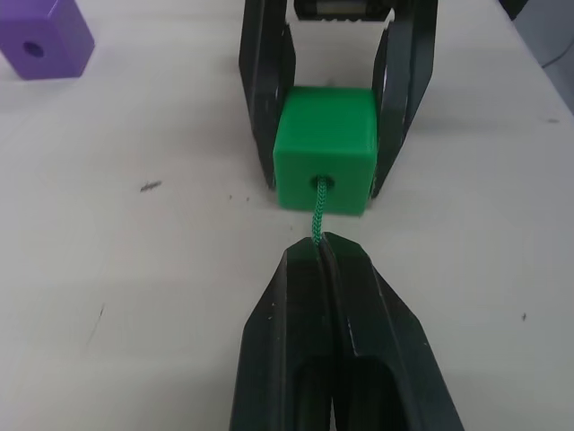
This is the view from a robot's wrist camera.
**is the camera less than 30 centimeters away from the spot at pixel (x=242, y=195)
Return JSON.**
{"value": true}

